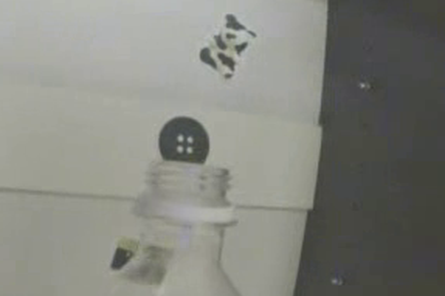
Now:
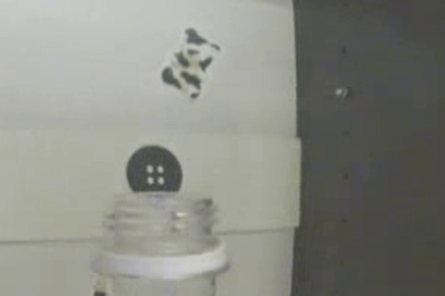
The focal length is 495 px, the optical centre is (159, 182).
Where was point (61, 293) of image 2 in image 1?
[84, 247]
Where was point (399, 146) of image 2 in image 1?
[411, 138]
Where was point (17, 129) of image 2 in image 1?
[64, 91]
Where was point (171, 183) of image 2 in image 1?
[198, 154]
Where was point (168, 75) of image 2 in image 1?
[205, 54]
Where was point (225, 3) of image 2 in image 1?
out of view
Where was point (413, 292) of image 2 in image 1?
[410, 274]
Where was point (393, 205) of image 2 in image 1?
[400, 192]
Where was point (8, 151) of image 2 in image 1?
[53, 110]
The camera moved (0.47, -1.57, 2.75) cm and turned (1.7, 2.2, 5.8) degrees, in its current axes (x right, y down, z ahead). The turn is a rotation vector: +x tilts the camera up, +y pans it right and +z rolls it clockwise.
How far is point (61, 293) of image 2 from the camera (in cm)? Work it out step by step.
Match in image 1: (84, 247)
Lens distortion: too large to triangulate
Depth ≈ 31.5 cm
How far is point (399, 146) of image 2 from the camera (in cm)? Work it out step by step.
Match in image 1: (411, 138)
Lens distortion: too large to triangulate
Depth ≈ 28.6 cm
